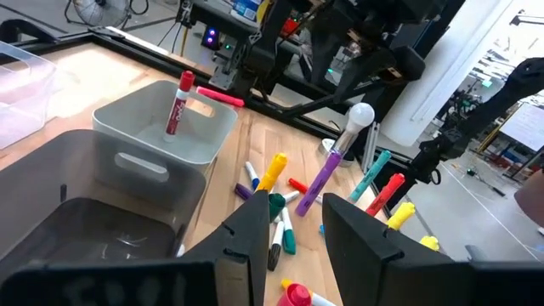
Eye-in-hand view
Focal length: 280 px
How far into the scene is the spot at pixel (488,14), counting from the camera? Roughly is fine.
Answer: About 283 centimeters from the camera.
Can you tell if the spot at pixel (161,241) is closer to the camera than the spot at pixel (235,17)? Write 1 for yes and 0 for no.
Answer: 1
Let me know how far beyond the spot at pixel (109,213) the spot at pixel (169,146) sits along the viewing direction. Roughly is fine.
Answer: The spot at pixel (169,146) is farther by 17 centimeters.
Estimate how far from the lens the spot at pixel (166,157) is. Roughly is fine.
Answer: About 28 centimeters.
Please report the distance between the lens and the spot at pixel (59,171). Roughly is fine.
Answer: 25 centimeters or so.
